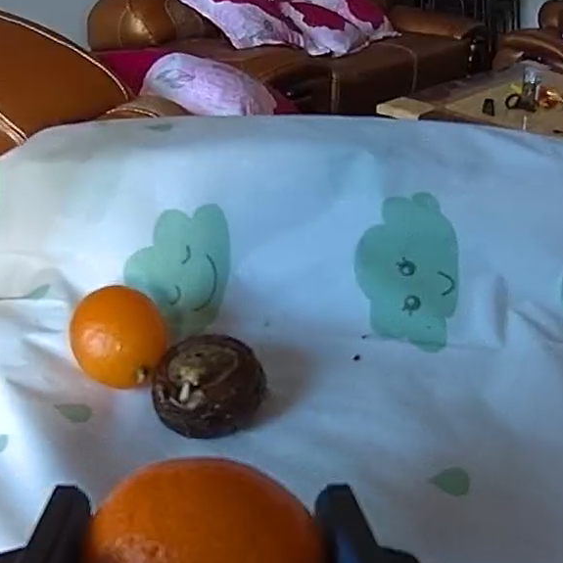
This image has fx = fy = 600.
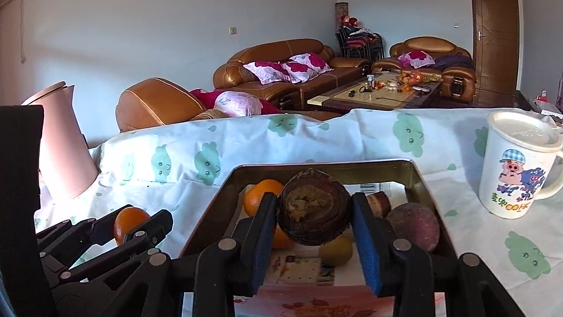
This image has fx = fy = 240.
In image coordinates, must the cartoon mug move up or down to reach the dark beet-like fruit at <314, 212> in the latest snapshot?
Down
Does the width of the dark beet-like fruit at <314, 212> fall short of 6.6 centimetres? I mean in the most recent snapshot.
Yes
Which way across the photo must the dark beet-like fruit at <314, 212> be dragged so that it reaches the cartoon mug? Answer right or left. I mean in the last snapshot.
Right
